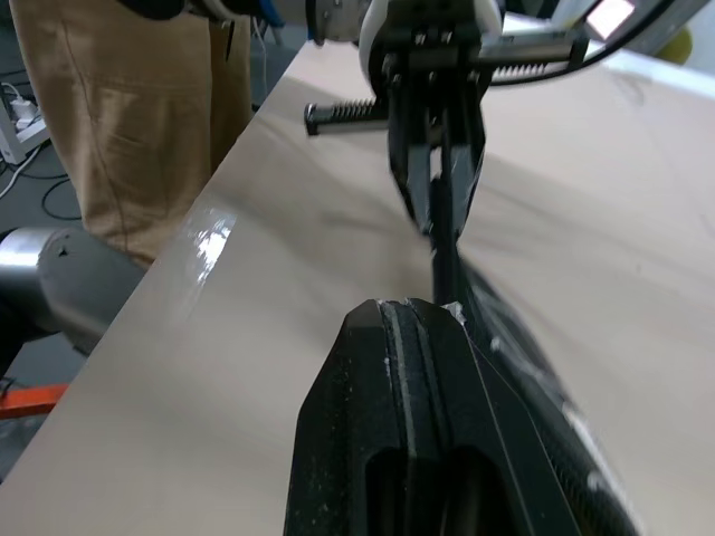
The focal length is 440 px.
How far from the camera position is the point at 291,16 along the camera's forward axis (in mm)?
275

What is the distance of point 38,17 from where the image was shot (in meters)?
0.438

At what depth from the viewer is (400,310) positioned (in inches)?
3.09

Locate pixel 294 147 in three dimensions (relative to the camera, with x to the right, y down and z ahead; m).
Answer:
(-0.045, -0.093, 0.343)

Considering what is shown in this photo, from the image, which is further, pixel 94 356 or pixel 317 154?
pixel 317 154

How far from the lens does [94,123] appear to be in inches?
20.34

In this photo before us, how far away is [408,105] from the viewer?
0.178m

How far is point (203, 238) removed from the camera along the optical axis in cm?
26.3

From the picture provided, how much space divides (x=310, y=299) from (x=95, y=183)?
474 mm

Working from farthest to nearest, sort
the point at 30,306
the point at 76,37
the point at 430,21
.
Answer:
the point at 76,37, the point at 30,306, the point at 430,21

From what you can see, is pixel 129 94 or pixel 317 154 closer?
pixel 317 154

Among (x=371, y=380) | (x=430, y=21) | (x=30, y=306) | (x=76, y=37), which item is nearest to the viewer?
(x=371, y=380)

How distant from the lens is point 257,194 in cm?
29.6

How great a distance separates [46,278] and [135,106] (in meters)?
0.279

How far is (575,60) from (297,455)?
19.6cm

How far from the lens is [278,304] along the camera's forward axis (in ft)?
0.779

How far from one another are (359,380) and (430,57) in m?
0.153

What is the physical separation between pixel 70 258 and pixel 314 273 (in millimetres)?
197

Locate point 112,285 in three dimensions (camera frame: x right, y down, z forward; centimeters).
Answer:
(-19.6, 1.5, 35.7)

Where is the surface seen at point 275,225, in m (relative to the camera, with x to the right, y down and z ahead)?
(-0.048, -0.027, 0.279)

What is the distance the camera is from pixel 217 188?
0.294 meters
